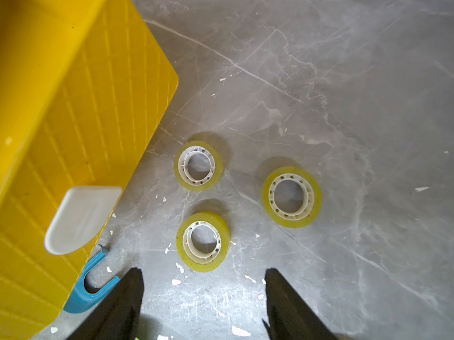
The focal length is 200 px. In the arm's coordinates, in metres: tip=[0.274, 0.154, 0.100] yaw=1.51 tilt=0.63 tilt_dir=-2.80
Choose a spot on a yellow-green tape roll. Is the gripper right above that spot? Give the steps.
Yellow-green tape roll: at (202, 262)
Where the gripper would land: (225, 240)
Offset right in the picture ≈ -0.021 m
Offset up in the picture ≈ -0.019 m
Picture right, in the arm's axes = (cos(yaw), sin(yaw)) = (cos(1.51), sin(1.51)) = (0.061, 0.998)
Picture up, in the arm's axes = (-sin(yaw), cos(yaw)) = (-0.998, 0.061)
Move = offset right · picture right + offset up · picture up = -0.021 · (0.061, 0.998) + (-0.019) · (-0.998, 0.061) = (0.018, -0.022) m
Target = tip + move = (0.274, 0.154) + (0.018, -0.022) = (0.292, 0.132) m
Distance to move = √(0.018² + (-0.022)²) = 0.028 m
Lined up (within 0.02 m)? 0.028 ≥ 0.02, so no
